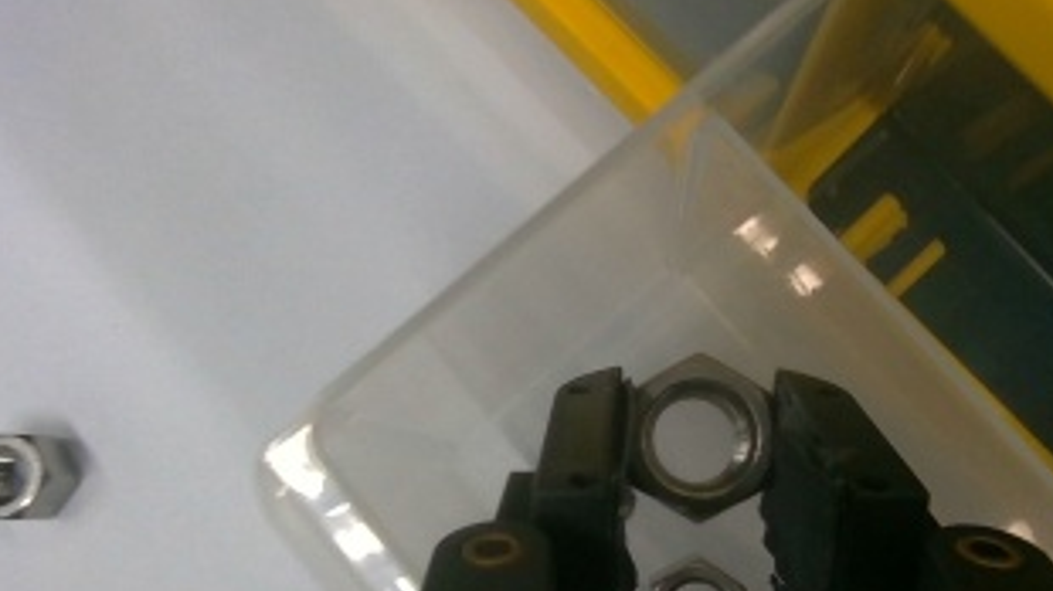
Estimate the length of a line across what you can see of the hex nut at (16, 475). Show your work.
Real size ≈ 2.0 cm
Edges: (16, 436), (16, 517)
Apparent size = 517 − 436 = 81 px
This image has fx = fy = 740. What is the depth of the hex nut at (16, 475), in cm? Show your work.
Distance = focal length × real size ÷ apparent size = 740 × 2.0 ÷ 81 = 18.3 cm
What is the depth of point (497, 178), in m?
0.202
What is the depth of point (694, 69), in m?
0.168
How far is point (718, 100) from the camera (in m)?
0.103
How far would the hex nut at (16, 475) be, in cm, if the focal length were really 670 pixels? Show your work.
Distance = focal length × real size ÷ apparent size = 670 × 2.0 ÷ 81 = 16.5 cm
